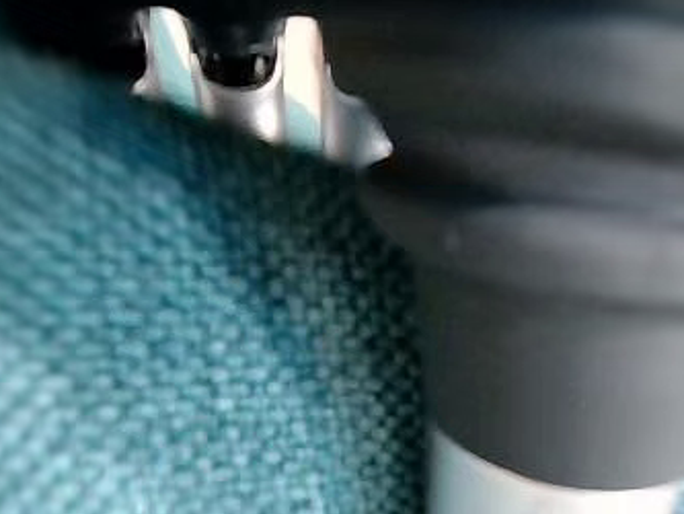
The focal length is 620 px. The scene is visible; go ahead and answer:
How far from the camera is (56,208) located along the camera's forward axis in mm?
81

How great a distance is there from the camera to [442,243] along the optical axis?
0.206 feet

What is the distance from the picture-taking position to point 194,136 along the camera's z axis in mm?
85

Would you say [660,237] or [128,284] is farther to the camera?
[128,284]

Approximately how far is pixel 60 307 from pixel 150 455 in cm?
2.1

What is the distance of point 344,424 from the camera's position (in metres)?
0.076

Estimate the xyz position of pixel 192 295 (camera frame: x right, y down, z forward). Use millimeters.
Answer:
(-19, 5, 79)

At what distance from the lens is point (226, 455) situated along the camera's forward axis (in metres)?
0.076

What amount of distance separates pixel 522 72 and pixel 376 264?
0.098ft

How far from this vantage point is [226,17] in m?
0.088

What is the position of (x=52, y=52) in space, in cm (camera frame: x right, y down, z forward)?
(-4.4, -3.0, 10.2)

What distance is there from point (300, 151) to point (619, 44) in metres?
0.040

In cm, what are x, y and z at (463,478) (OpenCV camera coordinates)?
(1.4, 2.6, 7.0)

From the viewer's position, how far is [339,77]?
0.070 metres

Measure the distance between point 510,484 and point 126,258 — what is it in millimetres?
54

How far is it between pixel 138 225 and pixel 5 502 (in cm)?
3.8

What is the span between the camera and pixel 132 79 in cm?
11.0

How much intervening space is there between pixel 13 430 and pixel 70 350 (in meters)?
0.012

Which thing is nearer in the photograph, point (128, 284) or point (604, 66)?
point (604, 66)

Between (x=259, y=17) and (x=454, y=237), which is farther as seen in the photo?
(x=259, y=17)

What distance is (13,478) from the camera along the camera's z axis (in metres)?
0.073
